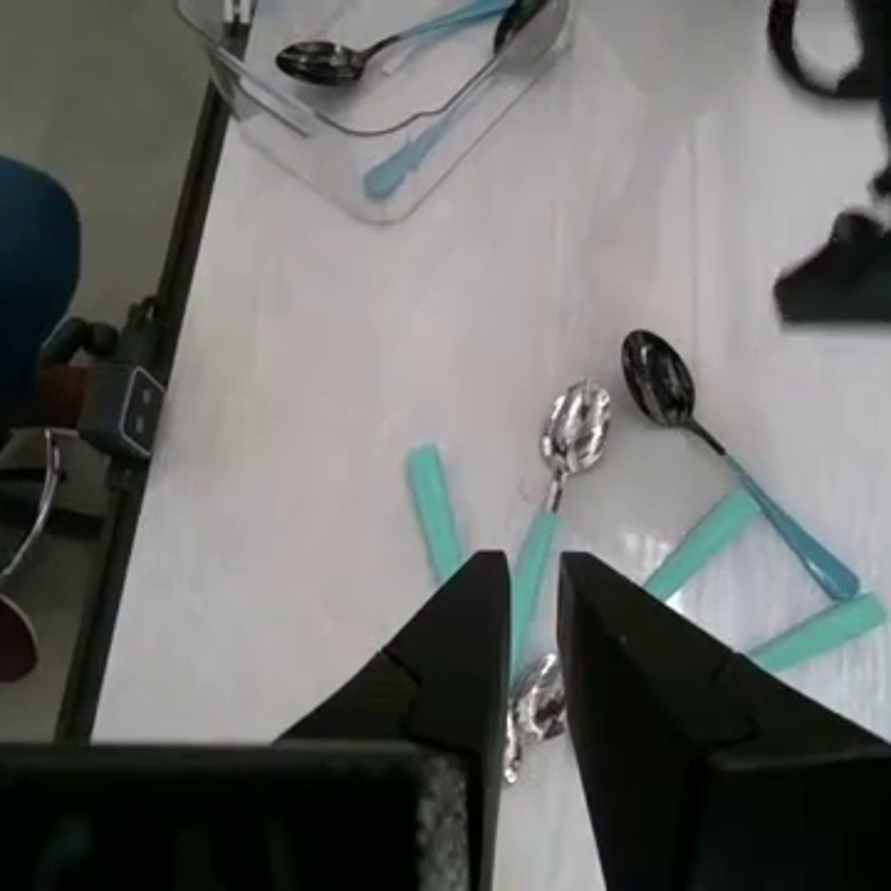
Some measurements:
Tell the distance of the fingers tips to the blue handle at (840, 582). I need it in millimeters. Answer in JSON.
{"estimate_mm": 432}
